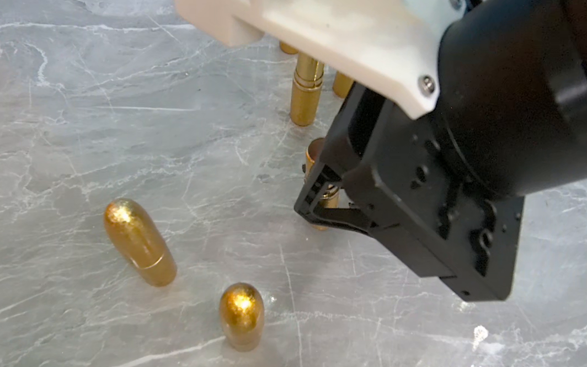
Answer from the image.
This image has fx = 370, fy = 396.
What is the true 3D distance from point (553, 333) to point (406, 358), in mm? Just the number. 92
Looking from the camera, how much further away is point (181, 210) than point (399, 7), in mm? Just the number. 110
Is the camera closer to point (46, 130) than to point (406, 358)? (yes/no) No
how far away is point (553, 333) from the camera in this shot
Answer in mm. Just the number. 212
Could you estimate how far point (531, 177) is from the camera, in mm? Just the number. 112
Checking: how far is point (159, 313) from my camera right now, in mm? Just the number. 197
